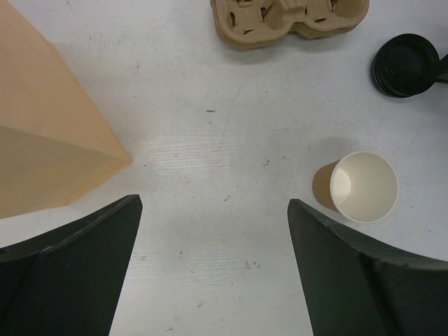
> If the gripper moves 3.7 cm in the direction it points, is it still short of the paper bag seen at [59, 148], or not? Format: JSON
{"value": true}
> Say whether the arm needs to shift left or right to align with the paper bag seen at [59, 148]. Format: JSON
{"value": "left"}
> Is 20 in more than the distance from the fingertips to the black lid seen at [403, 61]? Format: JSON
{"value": true}
